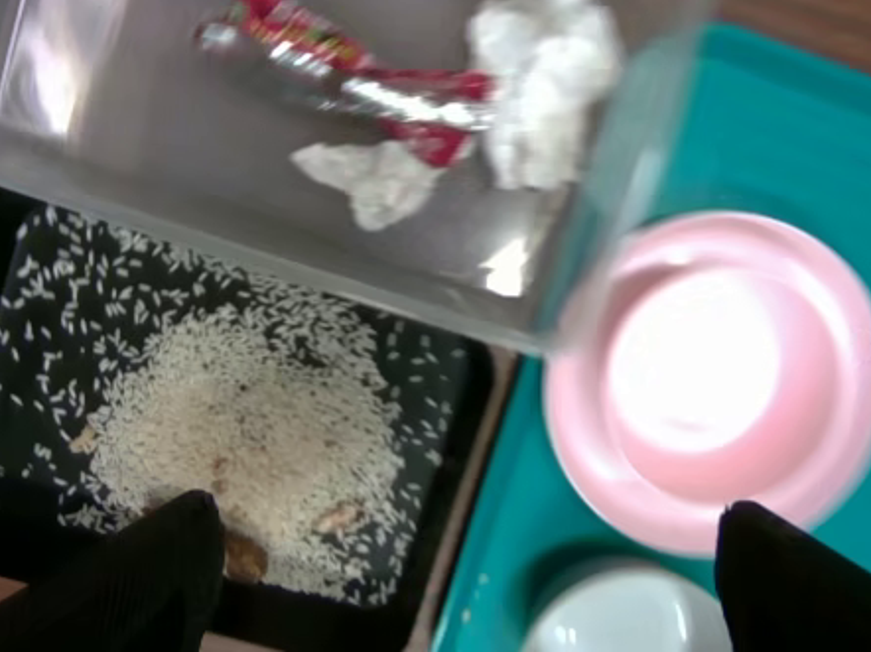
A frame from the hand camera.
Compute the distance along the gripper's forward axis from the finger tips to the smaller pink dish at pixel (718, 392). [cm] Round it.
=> About 21 cm.
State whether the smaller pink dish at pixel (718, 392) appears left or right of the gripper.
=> Right.
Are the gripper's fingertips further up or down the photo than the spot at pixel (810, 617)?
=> Up.
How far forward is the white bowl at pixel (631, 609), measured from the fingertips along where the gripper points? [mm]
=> About 179 mm.
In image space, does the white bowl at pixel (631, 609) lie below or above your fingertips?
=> Below.
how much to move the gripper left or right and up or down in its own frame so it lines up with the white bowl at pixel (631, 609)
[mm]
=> 91 mm right, then 248 mm down.
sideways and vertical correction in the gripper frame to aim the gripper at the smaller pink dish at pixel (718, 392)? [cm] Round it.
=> 13 cm right, then 12 cm down.
